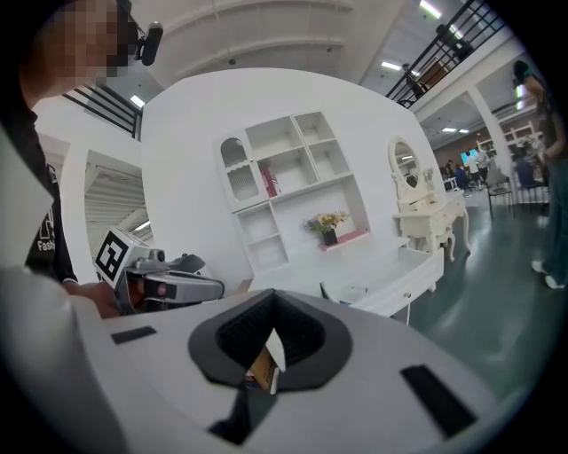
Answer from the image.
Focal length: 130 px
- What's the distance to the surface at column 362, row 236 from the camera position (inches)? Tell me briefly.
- It's roughly 39.1 inches from the lens.
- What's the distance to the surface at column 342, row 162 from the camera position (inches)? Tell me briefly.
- It's roughly 39.6 inches from the lens.
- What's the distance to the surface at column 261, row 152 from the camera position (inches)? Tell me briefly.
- It's roughly 46.2 inches from the lens.
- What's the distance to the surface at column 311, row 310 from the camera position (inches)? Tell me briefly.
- It's roughly 2.9 inches from the lens.
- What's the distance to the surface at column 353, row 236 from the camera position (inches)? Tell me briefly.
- It's roughly 41.4 inches from the lens.
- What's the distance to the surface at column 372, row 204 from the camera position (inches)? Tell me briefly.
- It's roughly 47.6 inches from the lens.
